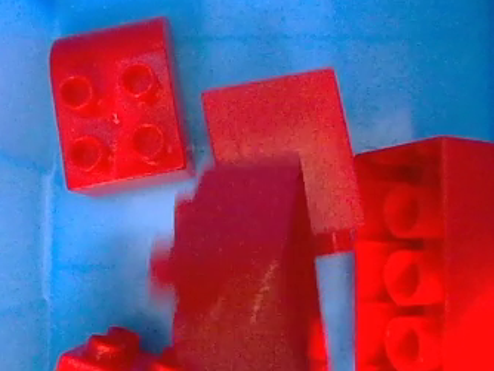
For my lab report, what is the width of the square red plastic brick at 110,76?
~31 millimetres
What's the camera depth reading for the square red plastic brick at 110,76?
~150 millimetres
